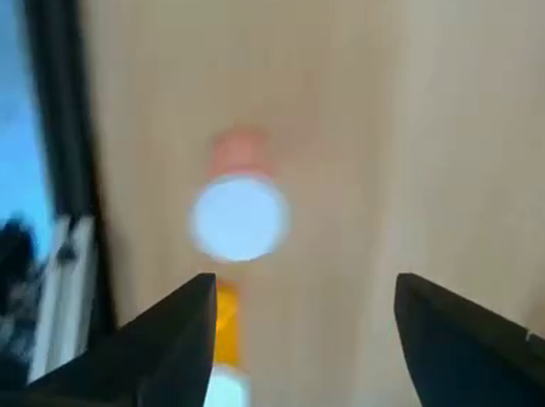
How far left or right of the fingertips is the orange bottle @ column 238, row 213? left by 2.0 cm
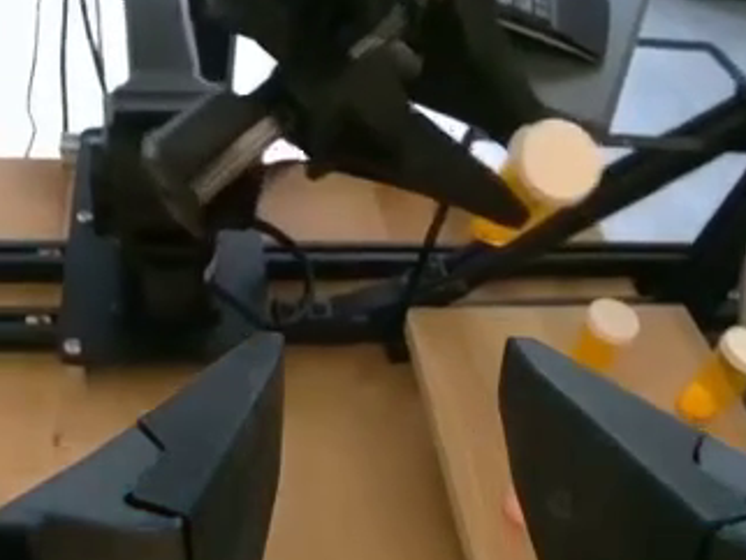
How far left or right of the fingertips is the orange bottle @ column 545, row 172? right by 5.9 cm
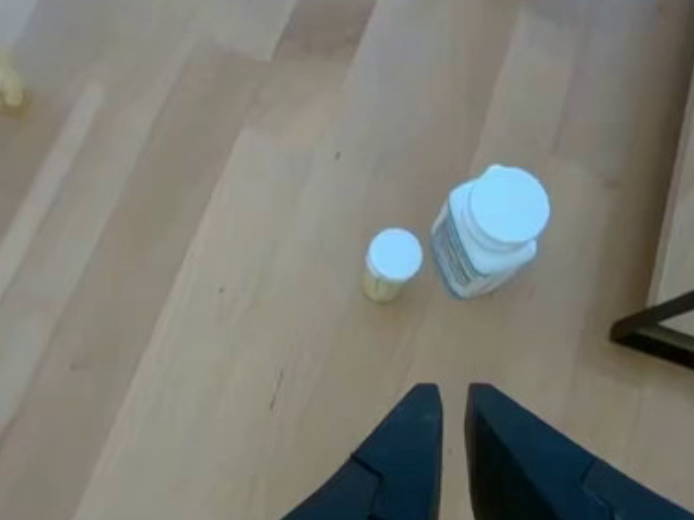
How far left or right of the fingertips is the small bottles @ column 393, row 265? left by 1.1 cm
